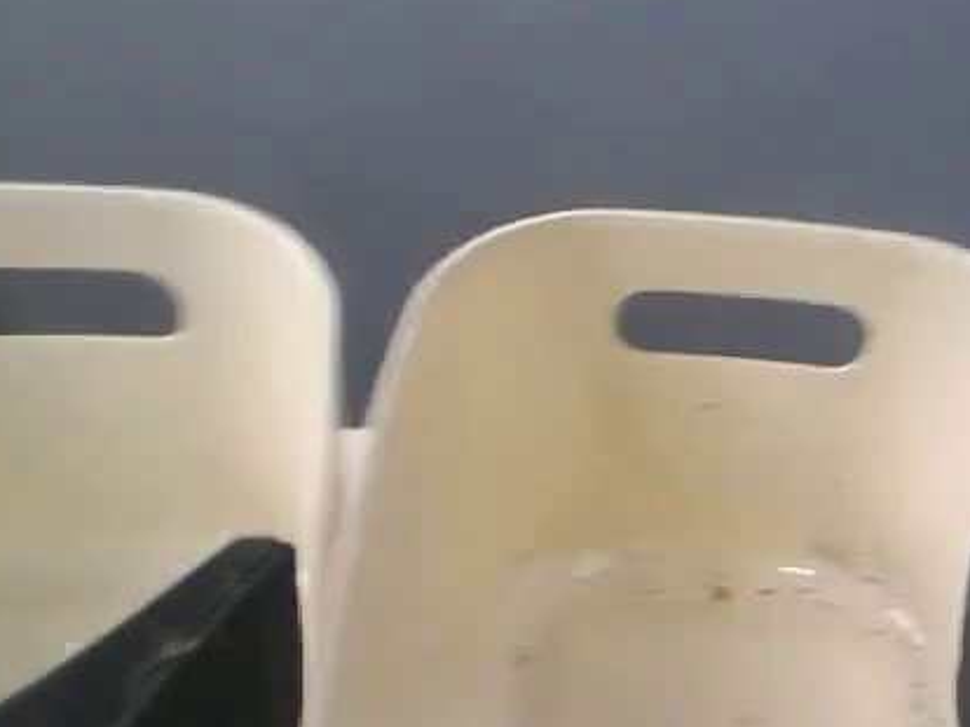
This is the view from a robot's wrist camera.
The bin at (x=741, y=432), left of the hand or right of it?
right
How far away along the pointing direction is the bin at (x=741, y=432) from the gripper fingertips?
8.9 in
